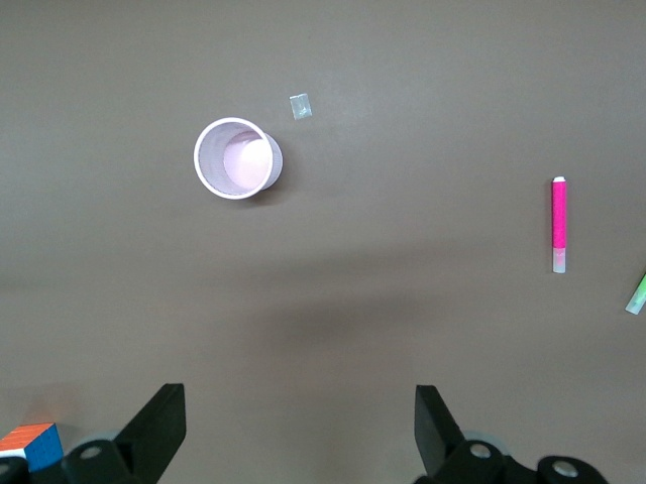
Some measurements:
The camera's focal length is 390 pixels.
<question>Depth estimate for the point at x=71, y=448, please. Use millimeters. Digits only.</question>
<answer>624</answer>
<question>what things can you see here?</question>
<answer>there's a whitish cup, a pink marker, part of a green one, a small clear piece, a colorful cube and two black gripper fingers on a grey-brown surface.</answer>
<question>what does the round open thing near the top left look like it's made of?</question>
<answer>it looks like it's made of plastic.</answer>
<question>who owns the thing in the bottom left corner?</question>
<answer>can't tell from the photo</answer>
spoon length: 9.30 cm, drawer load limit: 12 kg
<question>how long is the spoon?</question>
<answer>9.30 cm</answer>
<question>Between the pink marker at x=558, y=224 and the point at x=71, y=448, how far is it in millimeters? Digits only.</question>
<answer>814</answer>
